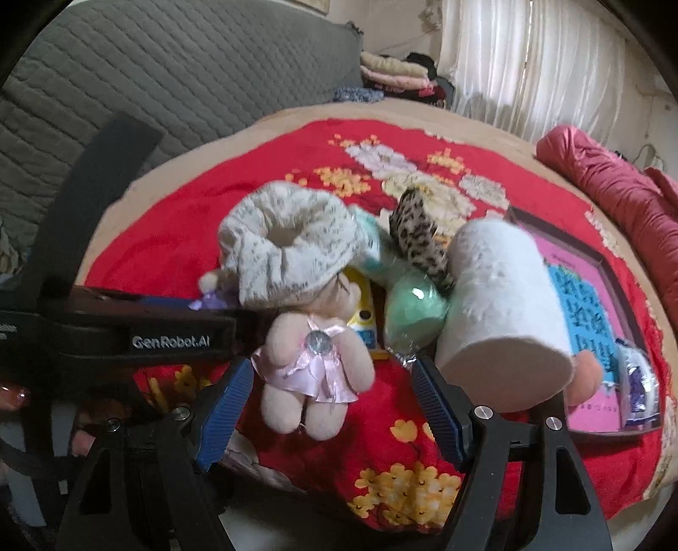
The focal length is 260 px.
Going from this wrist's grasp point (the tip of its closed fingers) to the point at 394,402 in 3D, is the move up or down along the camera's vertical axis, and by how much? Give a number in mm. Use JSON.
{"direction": "down", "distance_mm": 35}

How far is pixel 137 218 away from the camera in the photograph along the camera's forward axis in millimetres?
280

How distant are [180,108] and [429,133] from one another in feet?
2.18

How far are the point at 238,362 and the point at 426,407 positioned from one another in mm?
82

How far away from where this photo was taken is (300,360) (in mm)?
131

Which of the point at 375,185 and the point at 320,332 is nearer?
the point at 320,332

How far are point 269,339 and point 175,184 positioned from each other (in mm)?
383

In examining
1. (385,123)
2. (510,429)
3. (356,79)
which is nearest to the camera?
(510,429)

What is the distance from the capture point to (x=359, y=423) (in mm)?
147

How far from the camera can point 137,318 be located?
69 millimetres

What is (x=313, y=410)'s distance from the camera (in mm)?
130

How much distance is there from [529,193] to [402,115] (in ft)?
2.17

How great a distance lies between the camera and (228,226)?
0.17 metres

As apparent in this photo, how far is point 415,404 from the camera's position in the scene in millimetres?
152

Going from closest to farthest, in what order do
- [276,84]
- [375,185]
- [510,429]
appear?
1. [510,429]
2. [375,185]
3. [276,84]

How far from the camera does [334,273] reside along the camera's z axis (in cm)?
14.5

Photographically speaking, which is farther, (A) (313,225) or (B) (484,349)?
(A) (313,225)

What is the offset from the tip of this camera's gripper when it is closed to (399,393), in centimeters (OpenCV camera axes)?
(4.1, 3.0, 2.8)

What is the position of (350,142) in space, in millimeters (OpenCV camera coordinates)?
(34, -320, 502)

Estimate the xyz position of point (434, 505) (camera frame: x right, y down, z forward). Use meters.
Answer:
(0.066, 0.141, 0.119)

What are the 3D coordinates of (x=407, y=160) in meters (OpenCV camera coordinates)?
(0.145, -0.258, 0.461)

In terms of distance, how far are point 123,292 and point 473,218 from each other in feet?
1.29

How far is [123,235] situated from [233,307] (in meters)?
0.22

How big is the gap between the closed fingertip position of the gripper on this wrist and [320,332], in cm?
2.4

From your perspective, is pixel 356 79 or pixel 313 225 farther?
pixel 356 79

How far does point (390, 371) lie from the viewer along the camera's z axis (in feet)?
0.55

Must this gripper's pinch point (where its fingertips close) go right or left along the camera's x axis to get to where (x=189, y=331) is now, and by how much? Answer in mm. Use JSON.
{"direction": "left", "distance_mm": 57}
